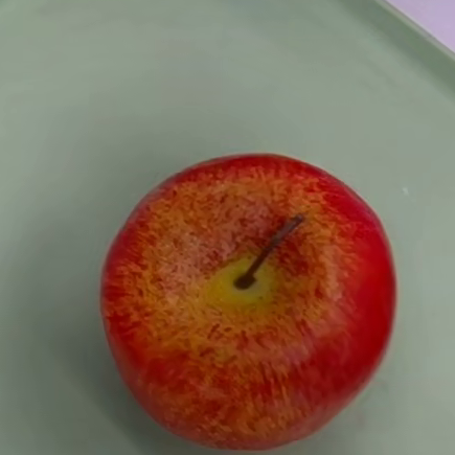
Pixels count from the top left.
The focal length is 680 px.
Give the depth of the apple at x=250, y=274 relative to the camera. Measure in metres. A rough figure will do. Depth: 0.17 metres.
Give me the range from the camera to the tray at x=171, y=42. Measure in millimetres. Maybe 272 millimetres.
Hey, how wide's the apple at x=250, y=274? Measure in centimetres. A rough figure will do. 7 centimetres or so.
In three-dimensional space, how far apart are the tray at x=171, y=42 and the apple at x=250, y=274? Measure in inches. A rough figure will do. My estimate is 6 inches.
